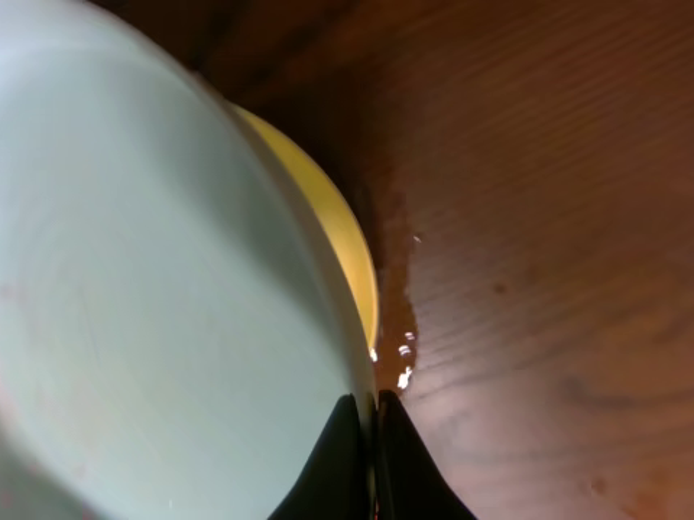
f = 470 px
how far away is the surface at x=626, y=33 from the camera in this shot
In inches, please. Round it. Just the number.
7
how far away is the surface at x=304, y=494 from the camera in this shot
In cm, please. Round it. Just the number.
6
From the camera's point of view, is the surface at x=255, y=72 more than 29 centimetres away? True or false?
false
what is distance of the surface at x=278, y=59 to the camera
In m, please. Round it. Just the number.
0.18
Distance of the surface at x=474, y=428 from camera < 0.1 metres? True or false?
false
